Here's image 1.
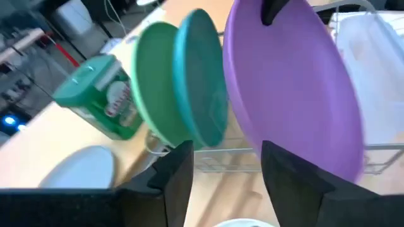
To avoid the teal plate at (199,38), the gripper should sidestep right.
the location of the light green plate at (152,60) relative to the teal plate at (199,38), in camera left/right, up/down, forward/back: 7 cm to the left, 4 cm down and 3 cm back
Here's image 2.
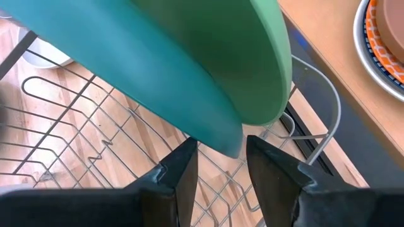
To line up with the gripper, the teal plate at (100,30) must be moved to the right in this image.
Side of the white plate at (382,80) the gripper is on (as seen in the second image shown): left
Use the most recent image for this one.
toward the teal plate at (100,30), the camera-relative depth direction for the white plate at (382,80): closer
